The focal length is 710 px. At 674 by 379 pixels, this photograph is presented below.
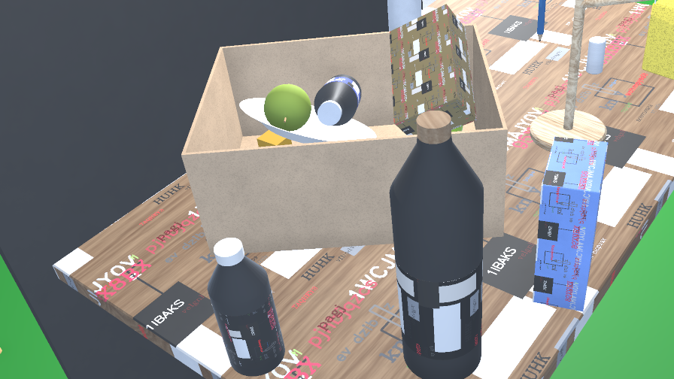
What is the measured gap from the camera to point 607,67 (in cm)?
126.6

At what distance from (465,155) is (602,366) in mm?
1043

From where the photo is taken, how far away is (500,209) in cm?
91.7

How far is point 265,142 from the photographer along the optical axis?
3.713ft

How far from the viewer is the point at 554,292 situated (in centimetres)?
82.5

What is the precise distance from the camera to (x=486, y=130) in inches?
33.33

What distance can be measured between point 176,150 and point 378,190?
1.808 ft

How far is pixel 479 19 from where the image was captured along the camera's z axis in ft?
4.865

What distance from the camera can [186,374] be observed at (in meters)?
1.547

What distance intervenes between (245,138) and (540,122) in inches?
19.19

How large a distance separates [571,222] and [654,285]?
1265 millimetres

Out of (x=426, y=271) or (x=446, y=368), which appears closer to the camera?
(x=426, y=271)

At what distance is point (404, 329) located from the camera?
75.8 centimetres

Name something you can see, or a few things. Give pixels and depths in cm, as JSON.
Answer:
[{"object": "box", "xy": [568, 221], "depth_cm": 75.7}, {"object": "cylinder", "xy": [596, 55], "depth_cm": 122.8}, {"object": "bottle", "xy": [338, 100], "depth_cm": 92.6}]

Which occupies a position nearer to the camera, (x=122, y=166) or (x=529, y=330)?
(x=529, y=330)

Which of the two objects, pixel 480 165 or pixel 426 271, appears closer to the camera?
pixel 426 271

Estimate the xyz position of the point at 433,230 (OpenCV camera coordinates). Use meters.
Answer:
(0.087, 0.037, 0.638)

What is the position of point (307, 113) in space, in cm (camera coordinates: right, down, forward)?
(-4.1, -10.4, 96.6)
